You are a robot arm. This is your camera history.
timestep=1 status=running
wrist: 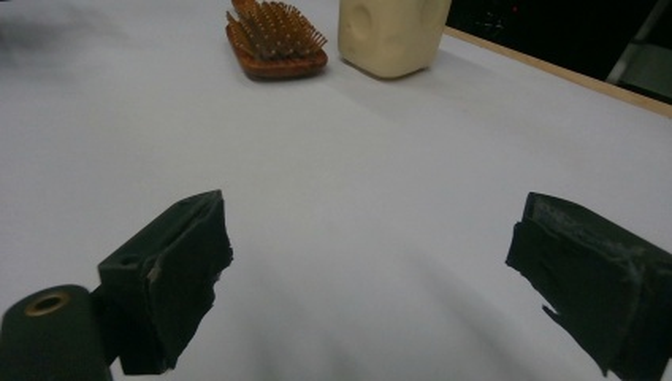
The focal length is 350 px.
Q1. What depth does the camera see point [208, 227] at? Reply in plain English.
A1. The z-distance from the camera to point [208, 227] is 81 mm.

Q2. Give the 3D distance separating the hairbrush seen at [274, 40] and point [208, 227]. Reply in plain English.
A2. In the real scene, the hairbrush seen at [274, 40] and point [208, 227] are separated by 277 mm, point to point.

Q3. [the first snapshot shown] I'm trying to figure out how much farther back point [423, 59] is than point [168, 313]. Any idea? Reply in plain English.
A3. The distance from the camera to point [423, 59] minus the distance to point [168, 313] comes out to 270 mm.

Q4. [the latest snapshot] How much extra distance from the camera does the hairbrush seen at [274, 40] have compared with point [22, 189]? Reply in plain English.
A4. The distance from the camera to the hairbrush seen at [274, 40] exceeds that to point [22, 189] by 120 mm.

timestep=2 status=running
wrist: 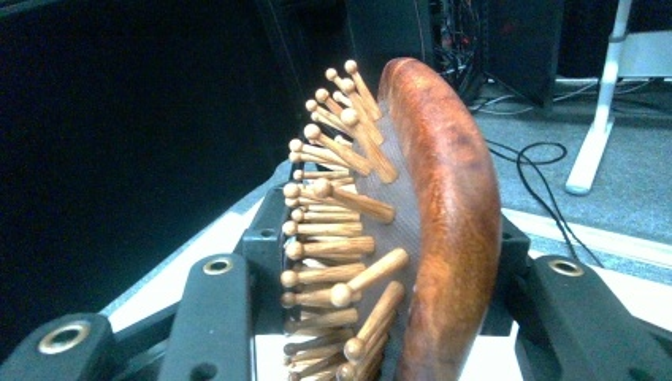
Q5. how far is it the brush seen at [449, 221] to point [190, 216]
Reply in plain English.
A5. Straight-line distance, the brush seen at [449, 221] to point [190, 216]: 1213 mm.

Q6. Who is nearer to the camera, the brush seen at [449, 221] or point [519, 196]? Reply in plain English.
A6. When the brush seen at [449, 221] and point [519, 196] are compared by distance to the camera, the closer is the brush seen at [449, 221].

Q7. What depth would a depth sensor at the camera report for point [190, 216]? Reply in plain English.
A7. The range from the camera to point [190, 216] is 1157 mm.

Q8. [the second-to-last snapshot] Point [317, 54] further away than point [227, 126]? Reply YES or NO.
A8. YES

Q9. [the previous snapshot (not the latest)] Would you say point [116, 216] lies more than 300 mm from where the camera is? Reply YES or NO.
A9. NO

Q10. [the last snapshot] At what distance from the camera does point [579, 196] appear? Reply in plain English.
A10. The distance between the lens and point [579, 196] is 1155 mm.

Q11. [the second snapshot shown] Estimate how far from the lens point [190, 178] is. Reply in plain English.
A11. Point [190, 178] sits 1134 mm from the camera.

